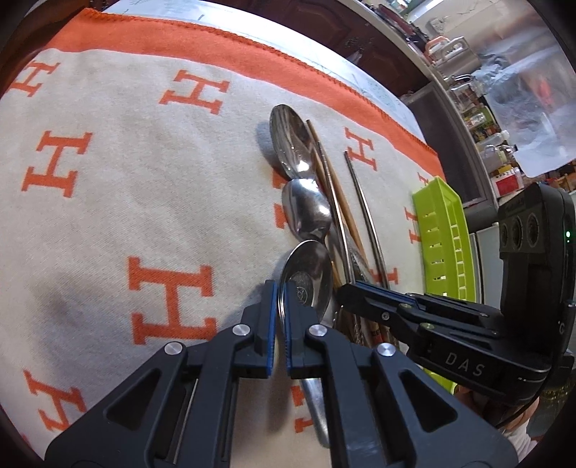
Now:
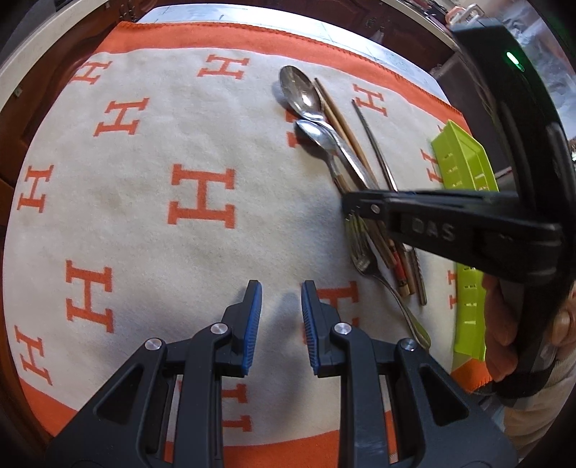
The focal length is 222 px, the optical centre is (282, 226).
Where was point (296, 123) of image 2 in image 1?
[285, 190]
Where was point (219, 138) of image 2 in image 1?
[188, 215]
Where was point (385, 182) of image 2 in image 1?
[373, 259]
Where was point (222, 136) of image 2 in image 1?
[192, 213]
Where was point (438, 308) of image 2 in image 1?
hidden
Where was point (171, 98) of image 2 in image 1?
[121, 138]
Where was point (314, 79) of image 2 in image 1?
[306, 122]
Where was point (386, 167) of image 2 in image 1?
[376, 239]
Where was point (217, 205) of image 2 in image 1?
[194, 320]
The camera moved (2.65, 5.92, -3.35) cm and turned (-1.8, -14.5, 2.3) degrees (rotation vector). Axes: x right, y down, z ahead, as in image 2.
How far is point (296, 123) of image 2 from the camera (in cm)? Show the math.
In image 1: (285, 190)
Lens distortion: too large to triangulate
Estimated depth: about 17.8 cm
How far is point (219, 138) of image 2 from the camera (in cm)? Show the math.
In image 1: (188, 215)
Lens distortion: too large to triangulate
Estimated depth: about 15.5 cm
